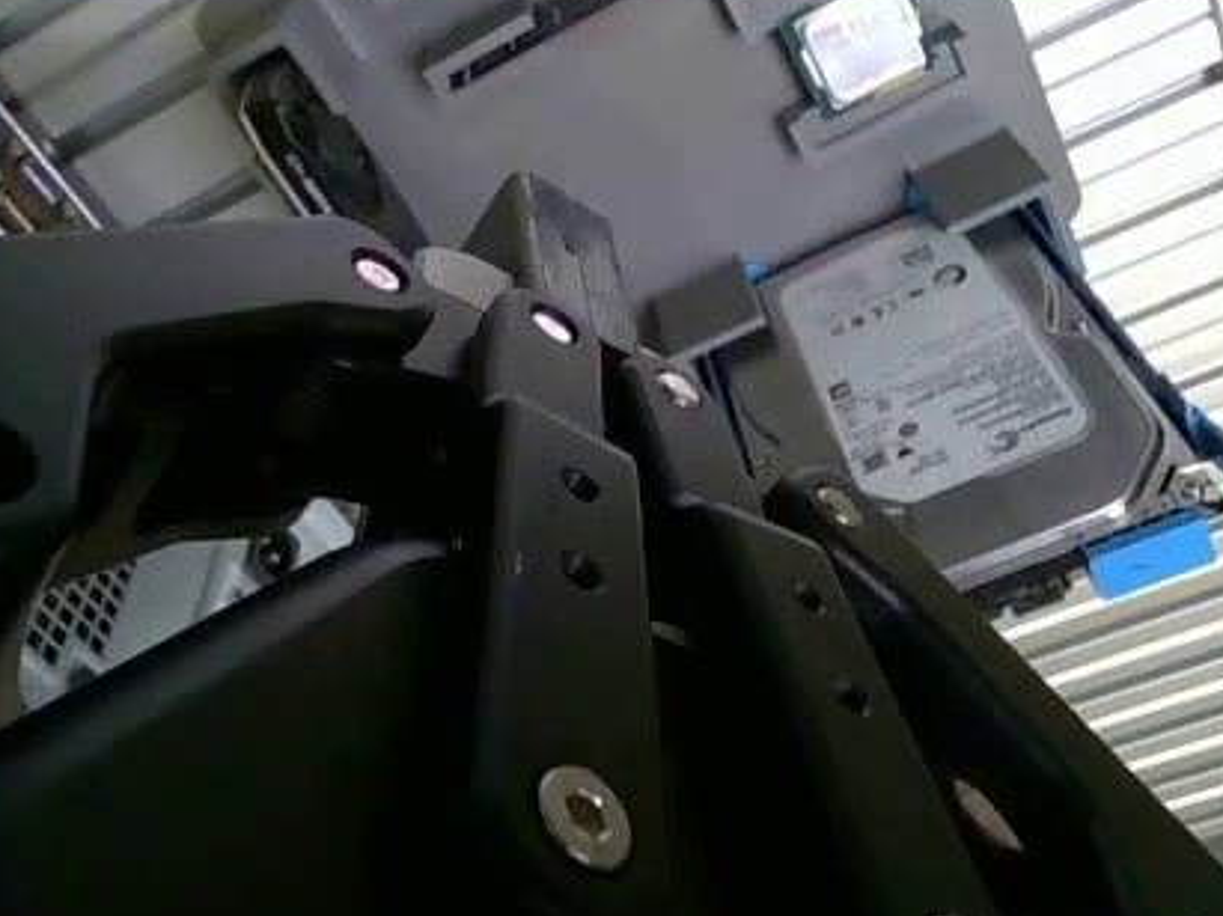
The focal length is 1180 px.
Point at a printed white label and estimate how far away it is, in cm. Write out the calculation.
Location: (947, 391)
Edges: (827, 411), (1024, 313)
Span in the image = sqrt((1024 - 827)^2 + (411 - 313)^2) = 220 px
Physical span ≈ 6.0 cm
Distance = focal length * physical span / span in the image = 1180 * 6.0 / 220 = 32.2 cm
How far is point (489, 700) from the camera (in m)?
0.068
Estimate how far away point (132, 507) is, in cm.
9.3
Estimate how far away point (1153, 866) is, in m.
0.083
